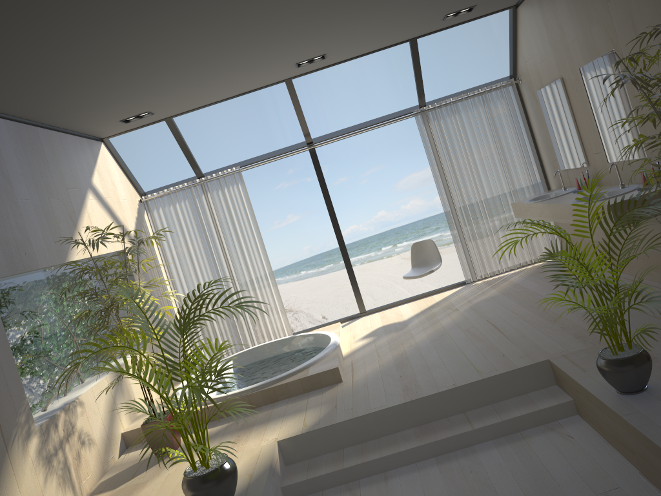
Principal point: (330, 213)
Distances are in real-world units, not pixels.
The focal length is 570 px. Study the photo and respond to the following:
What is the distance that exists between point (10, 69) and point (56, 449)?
7.98 ft

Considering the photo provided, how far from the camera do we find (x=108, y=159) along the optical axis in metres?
6.07

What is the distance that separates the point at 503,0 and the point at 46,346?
500cm

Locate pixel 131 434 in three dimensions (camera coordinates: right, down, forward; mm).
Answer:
(-1594, 1770, 4573)

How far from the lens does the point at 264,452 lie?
3.61 metres

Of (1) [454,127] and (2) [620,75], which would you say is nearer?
(2) [620,75]

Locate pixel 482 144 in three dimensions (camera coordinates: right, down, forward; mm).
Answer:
(1725, -786, 6483)

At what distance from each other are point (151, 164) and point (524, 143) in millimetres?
11614

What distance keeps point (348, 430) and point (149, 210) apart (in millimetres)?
3951

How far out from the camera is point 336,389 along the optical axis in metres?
4.39

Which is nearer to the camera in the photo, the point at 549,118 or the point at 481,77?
the point at 549,118

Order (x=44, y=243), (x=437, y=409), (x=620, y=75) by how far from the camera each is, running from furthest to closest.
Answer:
(x=44, y=243)
(x=437, y=409)
(x=620, y=75)

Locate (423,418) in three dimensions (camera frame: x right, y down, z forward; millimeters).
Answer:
(603, 1325, 3692)

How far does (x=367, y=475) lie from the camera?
11.3 ft

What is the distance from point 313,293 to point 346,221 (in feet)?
7.66

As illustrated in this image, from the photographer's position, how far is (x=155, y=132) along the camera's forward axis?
15.8 m

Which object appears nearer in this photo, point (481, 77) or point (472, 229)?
point (472, 229)

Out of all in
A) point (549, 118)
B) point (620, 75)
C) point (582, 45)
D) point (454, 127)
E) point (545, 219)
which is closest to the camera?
point (620, 75)

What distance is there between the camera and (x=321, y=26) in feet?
15.1

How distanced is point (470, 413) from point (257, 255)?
11.6 ft

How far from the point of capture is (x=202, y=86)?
5267mm

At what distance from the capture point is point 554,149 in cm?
611

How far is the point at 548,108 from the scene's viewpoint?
19.3 ft
